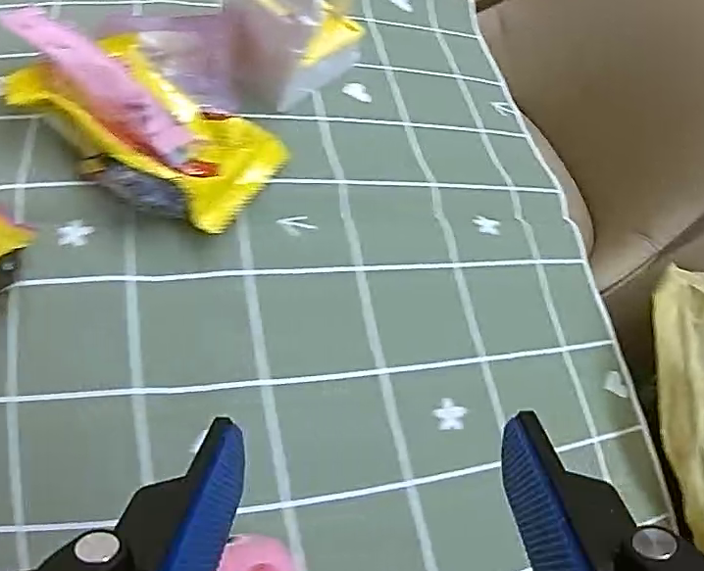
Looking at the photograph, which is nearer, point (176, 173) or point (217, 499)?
point (217, 499)

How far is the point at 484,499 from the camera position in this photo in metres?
0.233

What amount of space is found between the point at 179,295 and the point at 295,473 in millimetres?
84

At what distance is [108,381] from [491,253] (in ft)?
0.626

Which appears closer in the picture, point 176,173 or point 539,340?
point 176,173

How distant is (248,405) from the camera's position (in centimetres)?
22.4

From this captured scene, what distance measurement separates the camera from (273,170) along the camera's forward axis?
27.0cm

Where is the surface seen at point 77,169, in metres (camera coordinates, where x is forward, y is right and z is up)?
(0.249, -0.124, 0.052)

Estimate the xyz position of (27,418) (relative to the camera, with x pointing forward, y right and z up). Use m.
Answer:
(0.194, -0.119, -0.048)

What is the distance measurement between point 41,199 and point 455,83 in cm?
25.2

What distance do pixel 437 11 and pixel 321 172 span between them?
0.636 ft

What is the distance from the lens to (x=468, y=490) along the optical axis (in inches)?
9.16

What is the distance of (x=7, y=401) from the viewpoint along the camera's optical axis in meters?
0.194

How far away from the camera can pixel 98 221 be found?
0.788 ft

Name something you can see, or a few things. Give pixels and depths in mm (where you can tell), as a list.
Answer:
- green checked tablecloth (335, 288): 260 mm
- trash bag (699, 347)
- small white gift bag (298, 44): 265 mm

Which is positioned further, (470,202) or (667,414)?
(470,202)

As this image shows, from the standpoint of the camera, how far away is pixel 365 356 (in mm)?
249

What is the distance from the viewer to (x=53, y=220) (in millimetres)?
233
